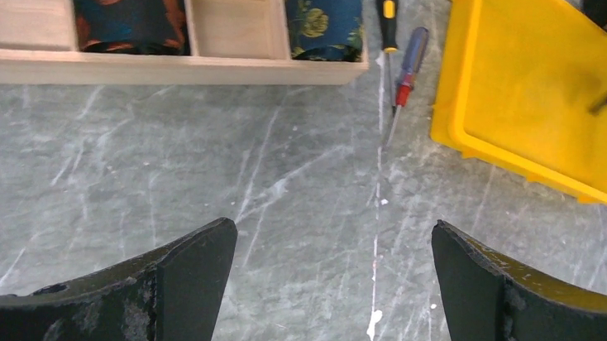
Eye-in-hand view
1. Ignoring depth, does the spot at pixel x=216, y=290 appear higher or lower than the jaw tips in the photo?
lower
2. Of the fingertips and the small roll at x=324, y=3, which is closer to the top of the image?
the small roll at x=324, y=3
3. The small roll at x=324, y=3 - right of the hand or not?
no
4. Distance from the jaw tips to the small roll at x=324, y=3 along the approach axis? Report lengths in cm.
21.0 centimetres
